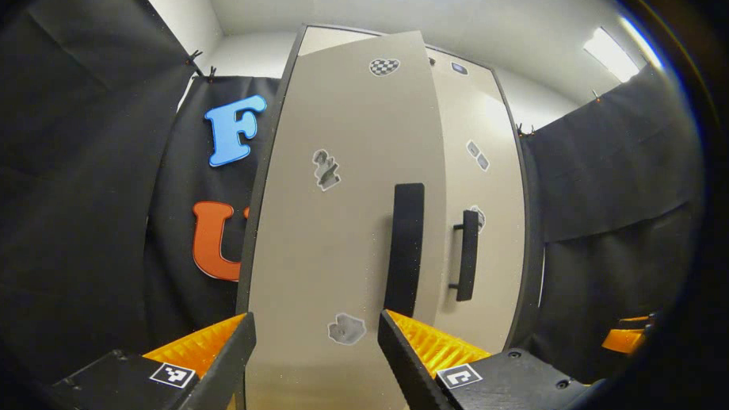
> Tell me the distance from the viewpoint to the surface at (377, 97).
It's 35.8 centimetres away.
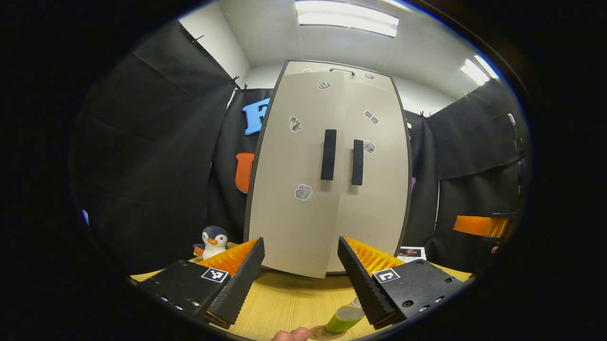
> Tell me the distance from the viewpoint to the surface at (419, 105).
It's 120.0 centimetres away.
